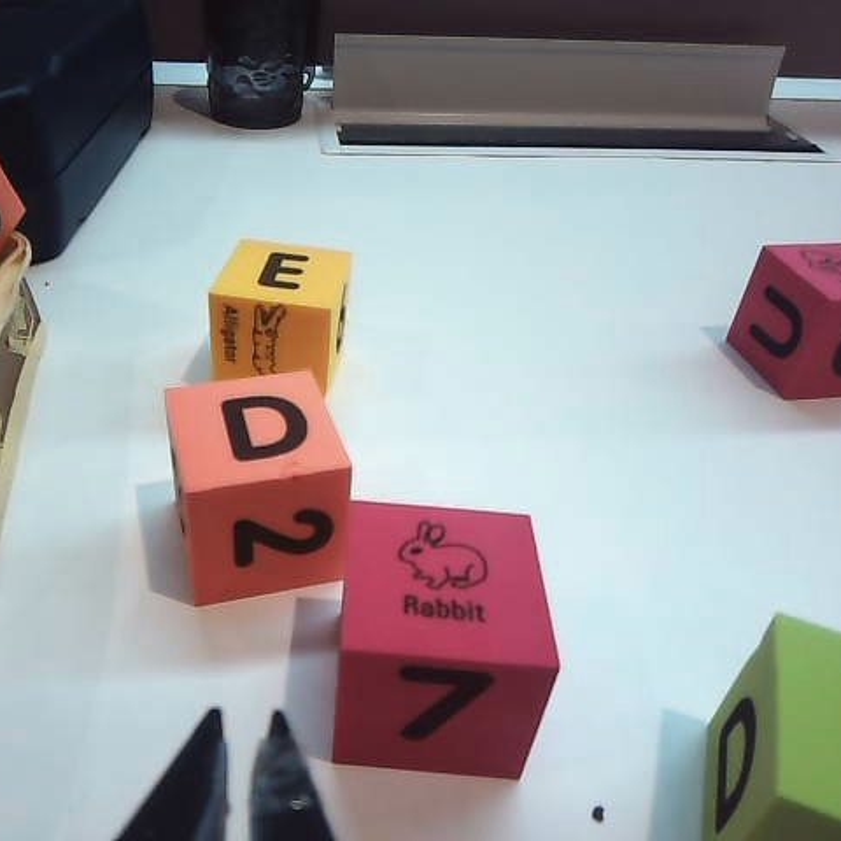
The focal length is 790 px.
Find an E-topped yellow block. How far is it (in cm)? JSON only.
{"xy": [277, 296], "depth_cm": 31.2}
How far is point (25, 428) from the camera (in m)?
0.322
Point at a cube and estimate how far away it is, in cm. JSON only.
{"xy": [449, 661], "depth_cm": 18.4}
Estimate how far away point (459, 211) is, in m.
0.506
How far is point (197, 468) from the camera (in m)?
0.230
